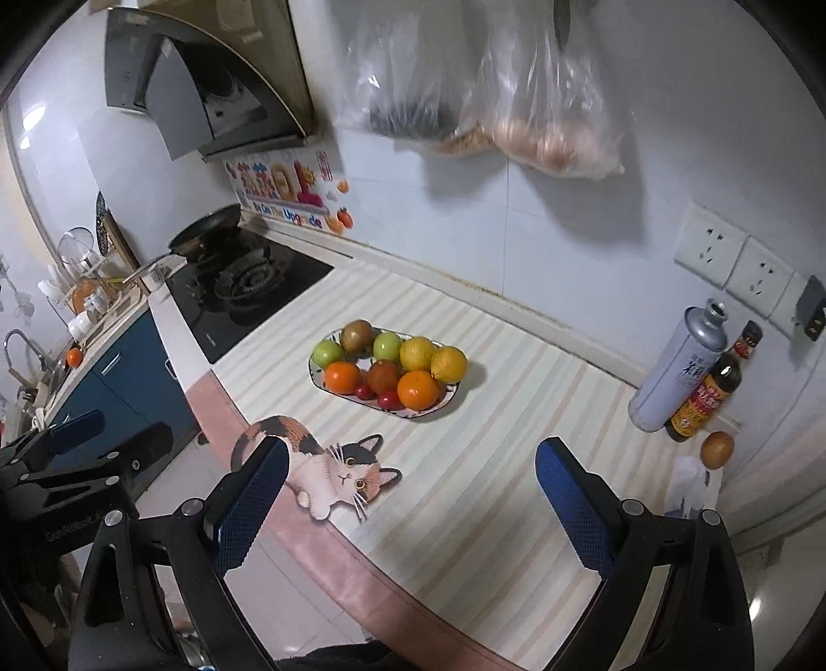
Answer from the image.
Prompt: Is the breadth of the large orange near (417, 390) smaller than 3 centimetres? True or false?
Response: False.

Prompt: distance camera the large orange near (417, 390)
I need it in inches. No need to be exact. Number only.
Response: 19

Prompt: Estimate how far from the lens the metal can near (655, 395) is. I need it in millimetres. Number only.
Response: 369

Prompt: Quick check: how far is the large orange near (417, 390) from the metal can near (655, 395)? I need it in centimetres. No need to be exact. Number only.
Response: 37

